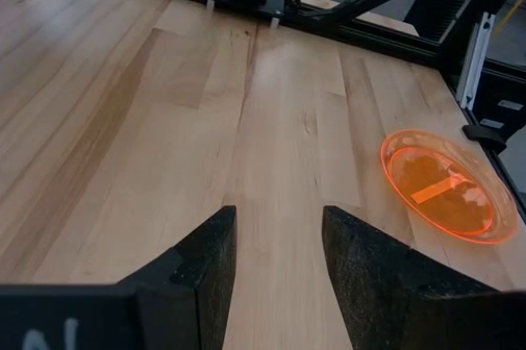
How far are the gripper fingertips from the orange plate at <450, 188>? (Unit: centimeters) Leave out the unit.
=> 34.4
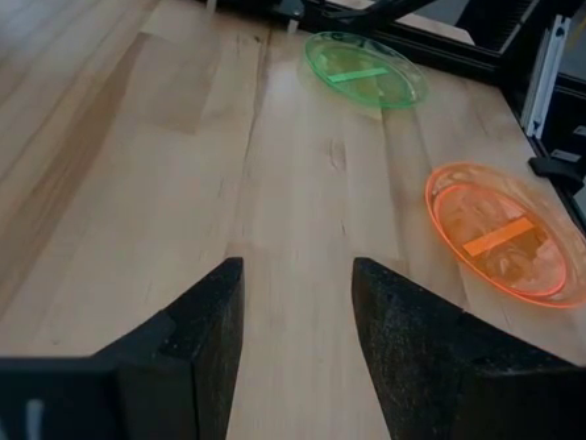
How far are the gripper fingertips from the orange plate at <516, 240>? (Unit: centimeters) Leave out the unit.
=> 34.4
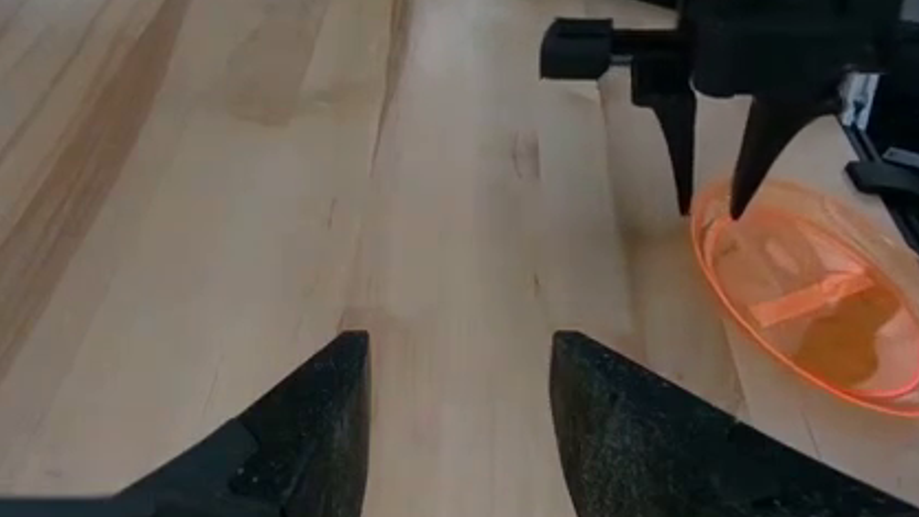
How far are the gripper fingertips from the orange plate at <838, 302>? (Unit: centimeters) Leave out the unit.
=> 34.9
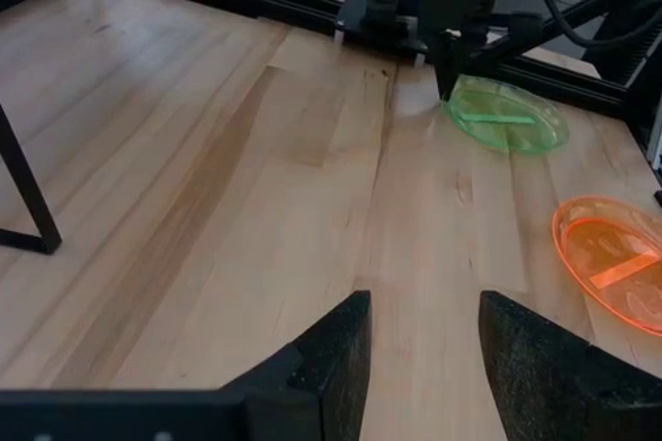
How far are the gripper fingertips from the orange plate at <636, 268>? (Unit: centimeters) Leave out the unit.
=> 34.3
